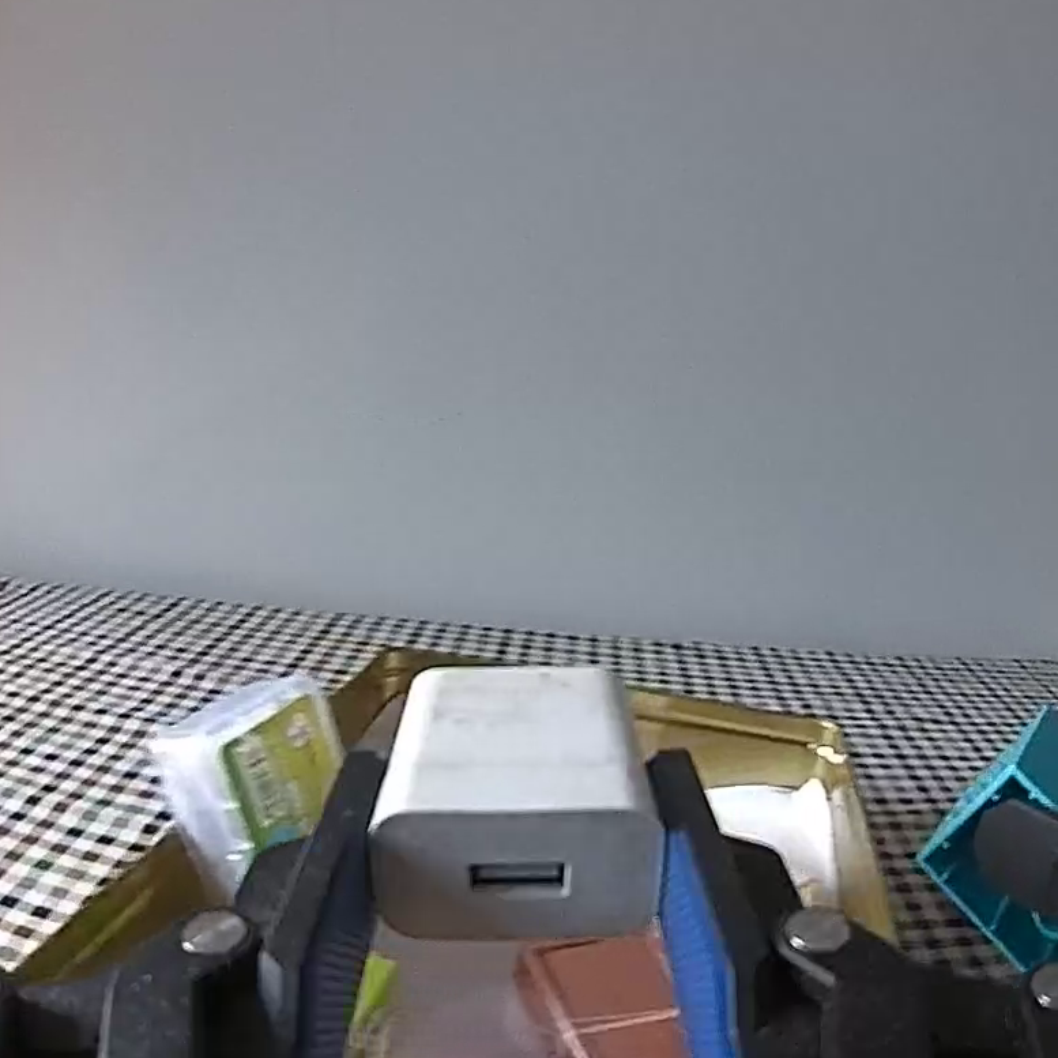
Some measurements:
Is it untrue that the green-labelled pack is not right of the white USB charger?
no
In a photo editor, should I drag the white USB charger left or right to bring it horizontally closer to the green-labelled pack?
left
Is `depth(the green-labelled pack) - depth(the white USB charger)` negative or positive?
positive
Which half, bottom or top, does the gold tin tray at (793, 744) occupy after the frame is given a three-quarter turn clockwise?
top
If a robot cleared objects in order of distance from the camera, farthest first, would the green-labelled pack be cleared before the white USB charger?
yes
